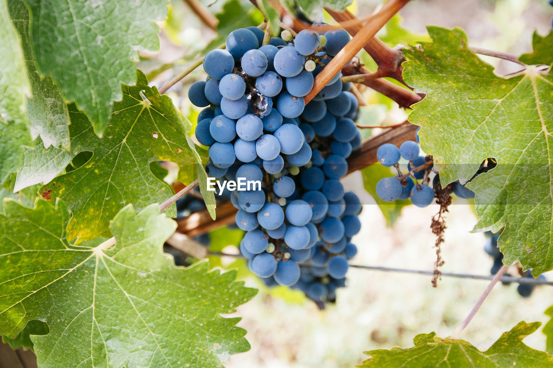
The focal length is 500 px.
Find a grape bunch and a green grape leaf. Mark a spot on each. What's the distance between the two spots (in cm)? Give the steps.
Grape bunch: pixel (284, 153), depth ≈ 25.8 cm
Green grape leaf: pixel (126, 160), depth ≈ 26.3 cm
Gap across the image ≈ 8.2 cm
Depth gap = 26.3 - 25.8 = 0.5 cm
Straight-line distance = √(gap across the image² + depth gap²) = √(8.2² + 0.5²) = 8.2 cm
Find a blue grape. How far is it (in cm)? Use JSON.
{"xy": [241, 42], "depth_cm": 23.7}
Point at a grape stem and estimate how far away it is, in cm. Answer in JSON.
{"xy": [480, 301], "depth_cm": 26.0}
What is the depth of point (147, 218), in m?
0.229
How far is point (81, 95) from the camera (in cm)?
20.8
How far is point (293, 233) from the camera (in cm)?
26.9
